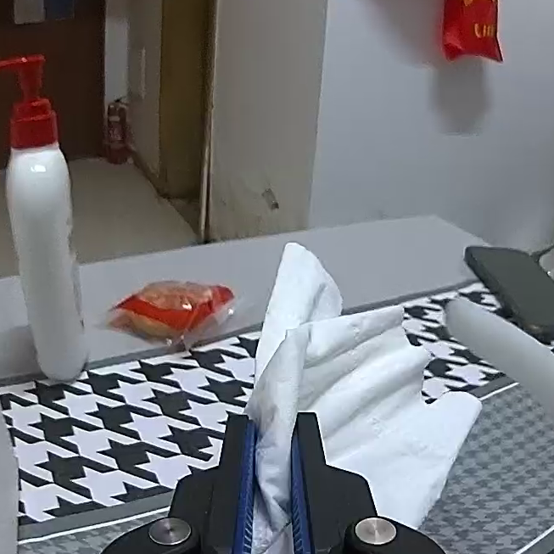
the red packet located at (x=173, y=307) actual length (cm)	8.3
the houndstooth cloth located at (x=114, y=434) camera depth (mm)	282
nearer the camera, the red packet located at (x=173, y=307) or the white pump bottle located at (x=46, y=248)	white pump bottle
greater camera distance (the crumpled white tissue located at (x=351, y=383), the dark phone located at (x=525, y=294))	dark phone
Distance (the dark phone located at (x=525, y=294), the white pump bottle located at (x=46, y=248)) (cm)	39.3
